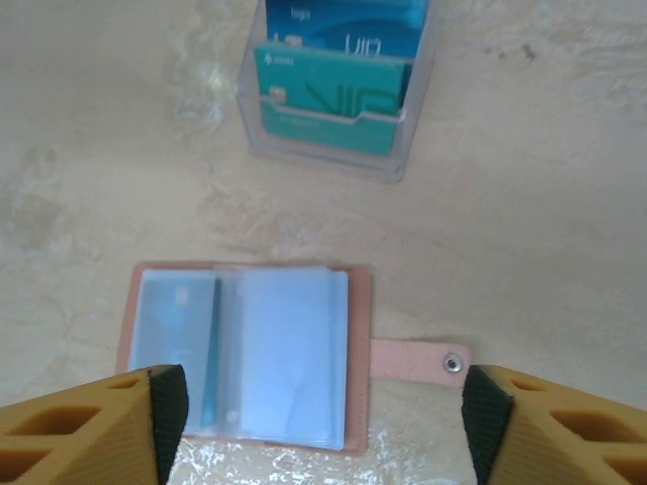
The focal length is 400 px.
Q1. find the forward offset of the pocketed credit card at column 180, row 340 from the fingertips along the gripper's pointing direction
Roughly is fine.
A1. 12 cm

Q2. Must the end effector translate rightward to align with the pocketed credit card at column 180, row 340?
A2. no

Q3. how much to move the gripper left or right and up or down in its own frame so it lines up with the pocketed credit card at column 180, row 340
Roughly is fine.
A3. left 9 cm, down 9 cm

